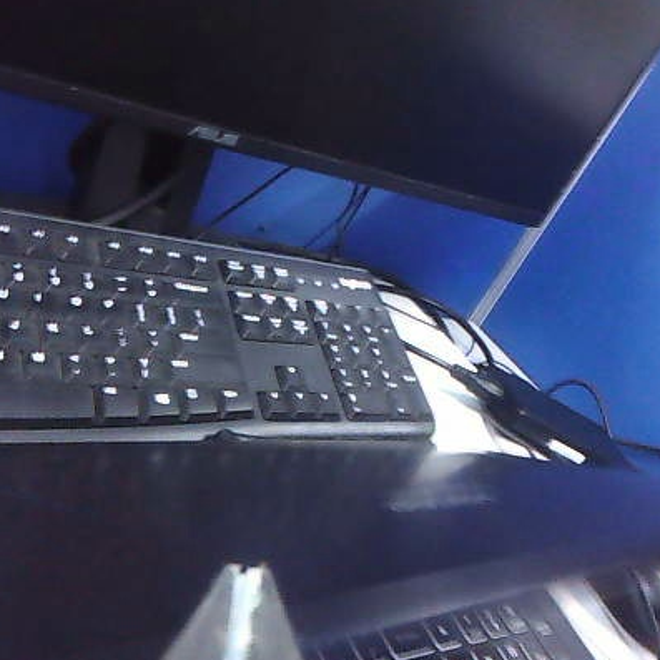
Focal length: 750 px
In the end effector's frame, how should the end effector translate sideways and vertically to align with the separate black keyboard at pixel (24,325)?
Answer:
left 14.1 cm / down 12.7 cm
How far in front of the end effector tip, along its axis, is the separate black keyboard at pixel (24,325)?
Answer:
roughly 25.4 cm
